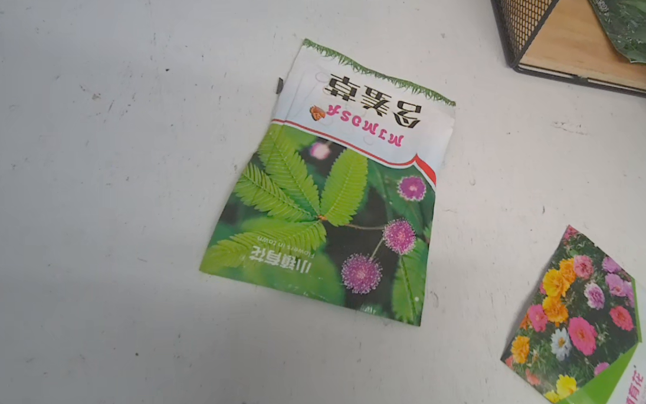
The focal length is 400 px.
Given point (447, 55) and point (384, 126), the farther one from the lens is point (447, 55).
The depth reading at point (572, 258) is 0.226 m.
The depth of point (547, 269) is 0.223 m.
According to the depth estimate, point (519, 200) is 0.241 m from the camera.
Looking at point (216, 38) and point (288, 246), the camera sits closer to point (288, 246).
